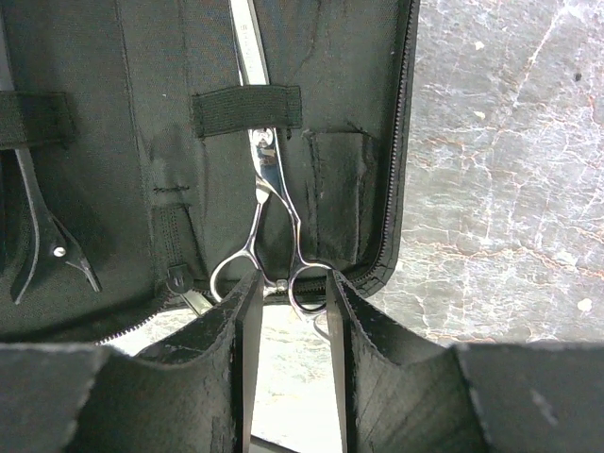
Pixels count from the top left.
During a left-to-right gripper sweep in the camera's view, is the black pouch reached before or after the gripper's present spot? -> before
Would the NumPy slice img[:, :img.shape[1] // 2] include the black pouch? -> yes
